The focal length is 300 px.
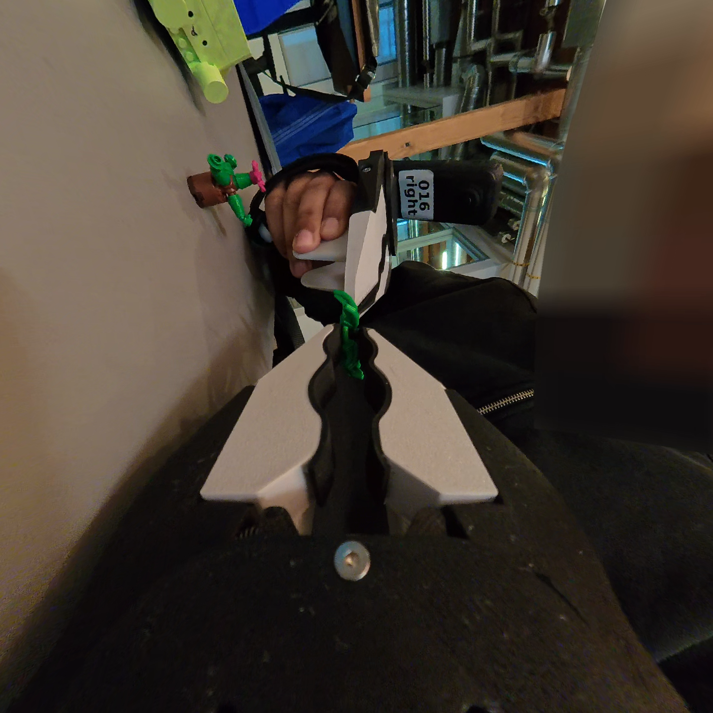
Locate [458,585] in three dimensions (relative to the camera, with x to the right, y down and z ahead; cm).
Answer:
(1.6, 3.6, 4.7)

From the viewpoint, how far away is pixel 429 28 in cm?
399.6

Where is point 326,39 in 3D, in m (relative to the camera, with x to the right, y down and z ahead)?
(-0.178, -1.915, 1.808)

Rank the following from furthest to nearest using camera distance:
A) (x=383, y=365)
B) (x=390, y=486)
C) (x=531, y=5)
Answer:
(x=531, y=5)
(x=383, y=365)
(x=390, y=486)

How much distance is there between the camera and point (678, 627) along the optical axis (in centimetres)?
18.5

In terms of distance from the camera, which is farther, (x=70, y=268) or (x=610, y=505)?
(x=610, y=505)

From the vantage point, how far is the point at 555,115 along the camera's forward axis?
251.0 cm

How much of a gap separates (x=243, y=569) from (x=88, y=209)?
0.104m

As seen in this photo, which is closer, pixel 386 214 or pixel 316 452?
pixel 316 452

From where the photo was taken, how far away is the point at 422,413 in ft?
0.278

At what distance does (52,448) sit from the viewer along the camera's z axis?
0.199 feet

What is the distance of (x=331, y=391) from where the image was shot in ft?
0.345

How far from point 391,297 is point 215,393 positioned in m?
0.317

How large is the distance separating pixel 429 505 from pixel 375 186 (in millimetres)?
180

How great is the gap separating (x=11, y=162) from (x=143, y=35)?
0.150m

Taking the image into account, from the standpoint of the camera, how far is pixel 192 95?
0.200 m

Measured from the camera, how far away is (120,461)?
0.075m

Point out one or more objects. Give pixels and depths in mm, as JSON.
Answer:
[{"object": "table", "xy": [96, 270], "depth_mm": 83}]
